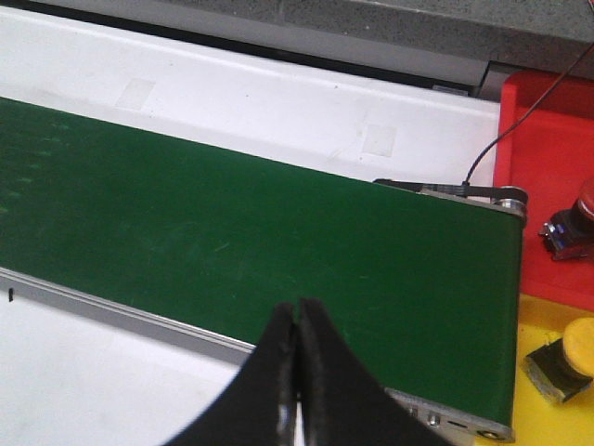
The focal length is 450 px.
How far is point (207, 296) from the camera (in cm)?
31.1
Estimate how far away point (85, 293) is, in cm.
31.7
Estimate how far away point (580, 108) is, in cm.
46.1
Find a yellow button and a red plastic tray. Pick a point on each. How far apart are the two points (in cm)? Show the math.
Yellow button: pixel (578, 336), depth: about 28.2 cm
Red plastic tray: pixel (545, 158), depth: about 44.6 cm
Gap across the image: about 14.6 cm
Depth gap = 44.6 - 28.2 = 16.4 cm
Distance = sqrt(gap across the image^2 + depth gap^2) = sqrt(14.6^2 + 16.4^2) = 22.0 cm
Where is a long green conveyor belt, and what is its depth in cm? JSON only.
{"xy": [197, 234], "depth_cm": 33.7}
